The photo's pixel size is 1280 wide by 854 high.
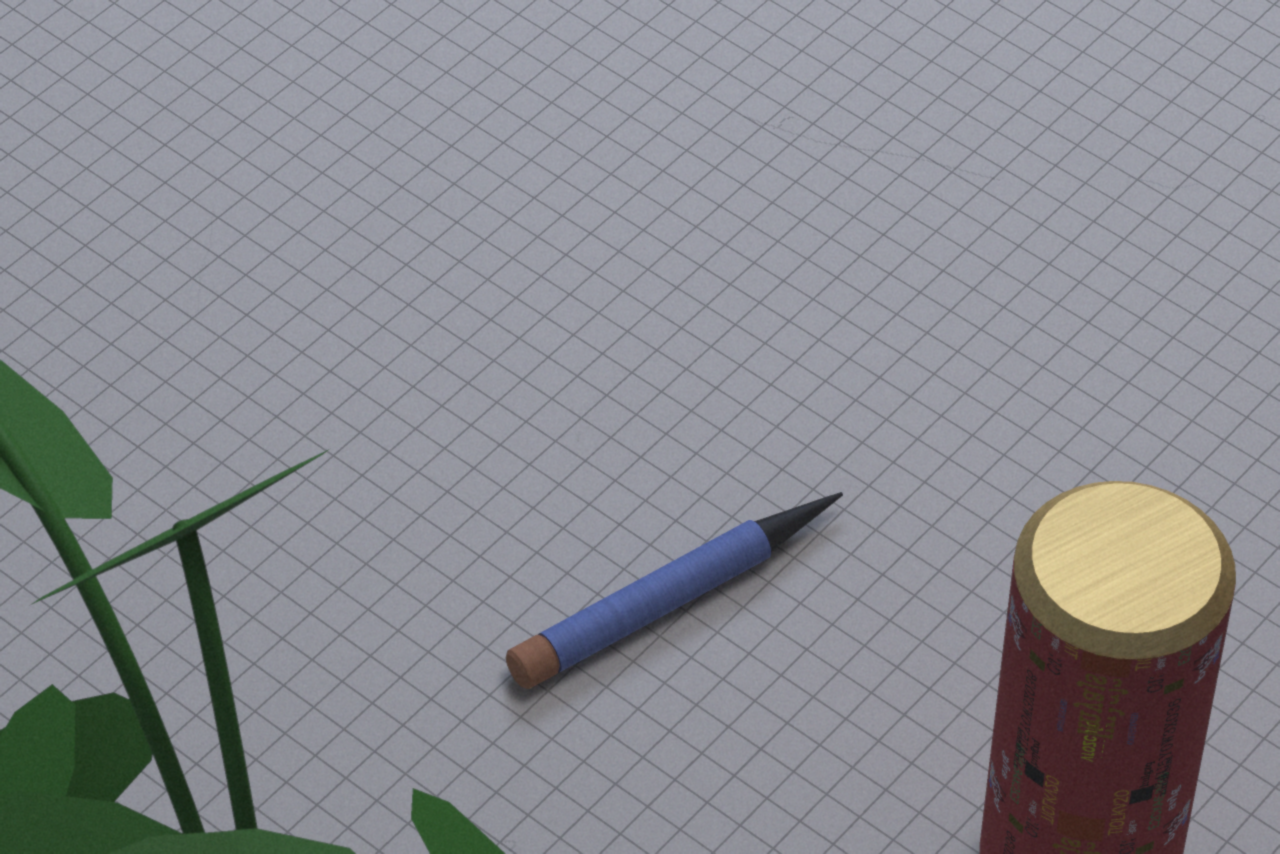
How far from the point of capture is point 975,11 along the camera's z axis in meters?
1.213

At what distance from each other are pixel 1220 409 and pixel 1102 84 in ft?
0.444

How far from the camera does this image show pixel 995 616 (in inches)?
41.69

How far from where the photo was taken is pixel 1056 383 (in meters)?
1.113

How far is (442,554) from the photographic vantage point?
3.522 feet

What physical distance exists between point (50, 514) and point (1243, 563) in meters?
0.479

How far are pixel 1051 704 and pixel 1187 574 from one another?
4.7 centimetres

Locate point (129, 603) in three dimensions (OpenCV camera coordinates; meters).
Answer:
(-0.143, 0.050, 1.063)

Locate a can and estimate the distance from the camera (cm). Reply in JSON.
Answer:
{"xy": [1107, 673], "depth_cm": 89.6}

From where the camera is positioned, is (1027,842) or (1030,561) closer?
(1030,561)

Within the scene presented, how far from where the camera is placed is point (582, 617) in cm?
104.4

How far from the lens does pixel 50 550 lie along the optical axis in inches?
42.32

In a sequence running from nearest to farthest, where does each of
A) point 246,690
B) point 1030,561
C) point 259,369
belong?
1. point 1030,561
2. point 246,690
3. point 259,369

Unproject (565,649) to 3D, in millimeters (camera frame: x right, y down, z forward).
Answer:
(-20, 61, 1039)

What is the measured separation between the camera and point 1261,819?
101.6 centimetres

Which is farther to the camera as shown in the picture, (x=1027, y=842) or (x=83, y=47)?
(x=83, y=47)

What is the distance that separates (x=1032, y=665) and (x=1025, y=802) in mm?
55

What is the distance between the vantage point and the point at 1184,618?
35.10 inches
